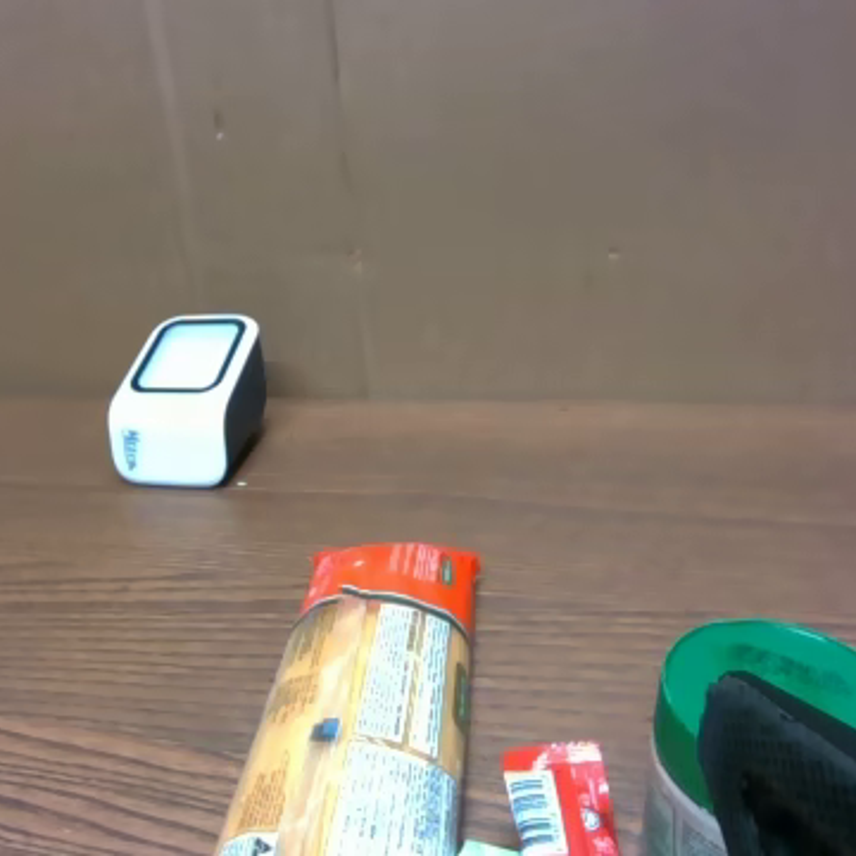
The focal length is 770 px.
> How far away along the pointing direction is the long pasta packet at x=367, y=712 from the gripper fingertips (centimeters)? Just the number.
14.8
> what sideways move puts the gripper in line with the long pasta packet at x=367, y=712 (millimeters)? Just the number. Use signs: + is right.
+11
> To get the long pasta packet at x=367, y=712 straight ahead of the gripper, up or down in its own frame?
down
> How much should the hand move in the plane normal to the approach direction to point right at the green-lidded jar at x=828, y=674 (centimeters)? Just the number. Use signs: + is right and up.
+14.4, -8.8
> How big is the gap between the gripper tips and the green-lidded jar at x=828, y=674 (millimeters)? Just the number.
198
